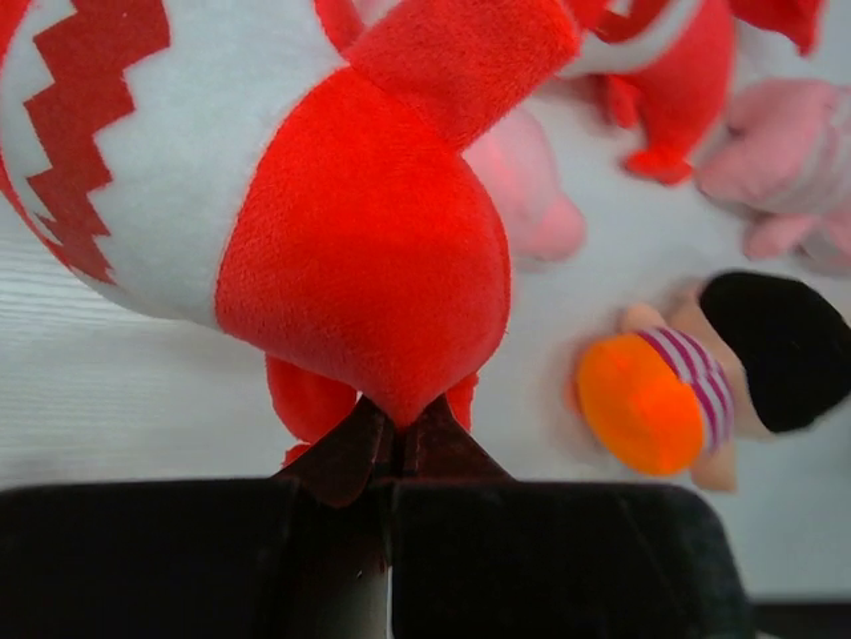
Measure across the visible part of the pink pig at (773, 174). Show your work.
Physical size ≈ 12.5 cm
Edge pixels: (773, 79), (773, 256)
Apparent size = 256 - 79 = 177 px
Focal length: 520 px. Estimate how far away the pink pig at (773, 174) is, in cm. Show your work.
Depth = focal length * physical size / apparent size = 520 * 12.5 / 177 = 36.7 cm
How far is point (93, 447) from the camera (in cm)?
24.6
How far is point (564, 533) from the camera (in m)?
0.032
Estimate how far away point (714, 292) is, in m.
0.333
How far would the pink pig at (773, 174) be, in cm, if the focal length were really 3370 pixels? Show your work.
Depth = focal length * physical size / apparent size = 3370 * 12.5 / 177 = 238.0 cm
